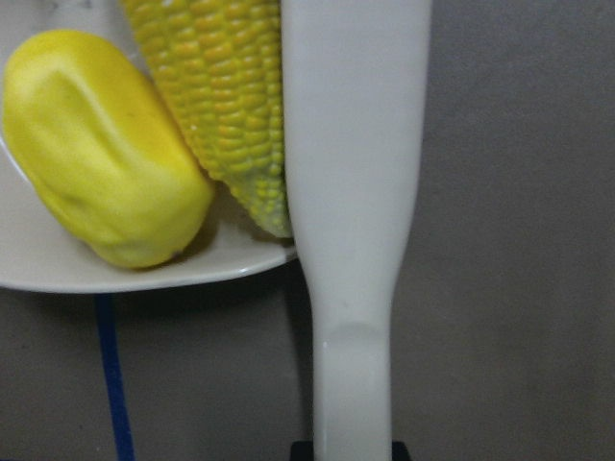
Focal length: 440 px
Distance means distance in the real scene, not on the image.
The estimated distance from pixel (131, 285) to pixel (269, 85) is 97 millimetres.
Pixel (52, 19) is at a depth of 199 millimetres.
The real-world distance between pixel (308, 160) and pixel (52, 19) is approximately 153 millimetres.
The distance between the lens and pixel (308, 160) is 130 millimetres.
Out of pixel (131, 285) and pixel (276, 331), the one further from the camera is pixel (276, 331).
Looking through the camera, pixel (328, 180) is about 130 millimetres away.
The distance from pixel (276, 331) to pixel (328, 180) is 103 millimetres.
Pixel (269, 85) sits 136 millimetres from the camera.
